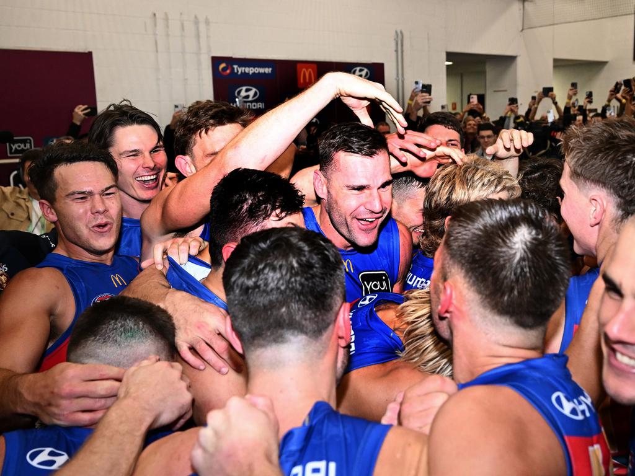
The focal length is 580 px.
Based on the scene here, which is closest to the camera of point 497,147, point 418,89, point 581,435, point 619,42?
point 581,435

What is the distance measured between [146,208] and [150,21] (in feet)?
25.0

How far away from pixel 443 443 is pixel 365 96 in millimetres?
2045

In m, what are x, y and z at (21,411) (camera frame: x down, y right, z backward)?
(0.69, -1.19, -2.32)

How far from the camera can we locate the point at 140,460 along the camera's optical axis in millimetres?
1854

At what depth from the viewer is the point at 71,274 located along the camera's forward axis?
3168mm

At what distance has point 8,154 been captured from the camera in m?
9.06

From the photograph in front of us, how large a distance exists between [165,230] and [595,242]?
2.28m

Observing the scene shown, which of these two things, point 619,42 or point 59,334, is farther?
point 619,42

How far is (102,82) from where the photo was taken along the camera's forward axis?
9.98 metres

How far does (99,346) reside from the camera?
6.75 ft

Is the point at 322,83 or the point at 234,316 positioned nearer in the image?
the point at 234,316

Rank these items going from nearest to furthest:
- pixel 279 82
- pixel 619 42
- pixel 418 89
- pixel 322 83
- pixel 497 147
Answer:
pixel 322 83 → pixel 497 147 → pixel 418 89 → pixel 279 82 → pixel 619 42

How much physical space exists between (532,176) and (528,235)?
2.72 meters

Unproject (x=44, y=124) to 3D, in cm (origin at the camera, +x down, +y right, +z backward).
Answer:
(-186, -447, -945)

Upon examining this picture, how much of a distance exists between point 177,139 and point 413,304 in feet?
7.47

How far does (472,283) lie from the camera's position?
5.36ft

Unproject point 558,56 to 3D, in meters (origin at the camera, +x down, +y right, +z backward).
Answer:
(-5.92, 7.84, -18.81)

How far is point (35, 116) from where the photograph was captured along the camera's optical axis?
9.32m

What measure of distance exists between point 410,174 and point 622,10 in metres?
15.6

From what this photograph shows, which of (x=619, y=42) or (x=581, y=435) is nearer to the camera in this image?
(x=581, y=435)

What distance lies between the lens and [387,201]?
11.6 ft

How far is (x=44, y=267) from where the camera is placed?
123 inches
